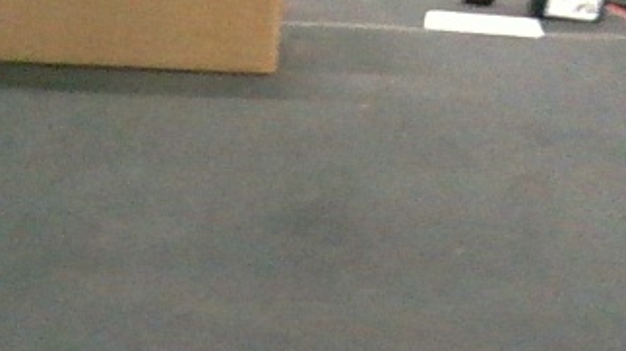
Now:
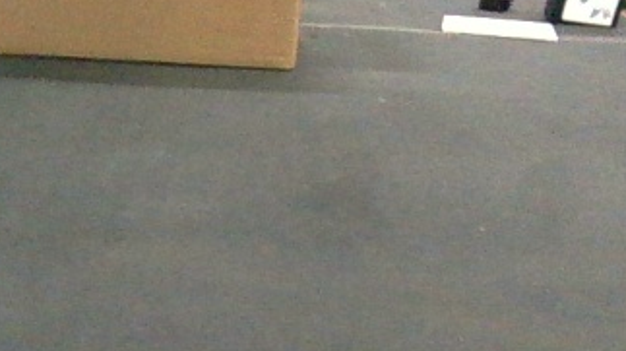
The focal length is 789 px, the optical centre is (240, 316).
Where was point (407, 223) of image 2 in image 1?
[388, 245]
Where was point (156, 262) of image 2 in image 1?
[131, 293]
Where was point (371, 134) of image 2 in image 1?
[352, 145]
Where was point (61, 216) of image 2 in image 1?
[35, 241]
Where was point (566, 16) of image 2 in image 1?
[551, 11]
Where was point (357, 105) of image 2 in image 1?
[339, 113]
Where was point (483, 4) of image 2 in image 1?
out of view
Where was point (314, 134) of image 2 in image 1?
[295, 146]
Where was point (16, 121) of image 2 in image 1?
out of view
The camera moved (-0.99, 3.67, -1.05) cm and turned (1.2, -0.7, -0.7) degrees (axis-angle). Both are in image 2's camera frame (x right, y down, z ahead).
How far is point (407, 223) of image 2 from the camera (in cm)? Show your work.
Match in image 1: (388, 245)
Lens distortion: small
Without the rotation = (388, 245) rotated by (-1.2, 0.7, 0.7) degrees = (399, 263)
Disparity in y = 263 − 223 = 40 px
Pixels from centre = 263 − 316 = -53 px
Depth = (focal length × move down − pixels from centre × move ahead) ÷ disparity = (789 × 3.67 − (-53) × (-1.05)) ÷ 40 = (2895.63 − 55.65) ÷ 40 = 2839.98 ÷ 40 = 71.0 cm
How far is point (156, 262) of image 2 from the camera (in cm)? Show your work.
Match in image 1: (131, 293)
Lens distortion: small
Without the rotation = (131, 293) rotated by (-1.2, 0.7, 0.7) degrees = (141, 308)
Disparity in y = 308 − 262 = 46 px
Pixels from centre = 308 − 316 = -8 px
Depth = (focal length × move down − pixels from centre × move ahead) ÷ disparity = (789 × 3.67 − (-8) × (-1.05)) ÷ 46 = (2895.63 − 8.4) ÷ 46 = 2887.23 ÷ 46 = 62.8 cm
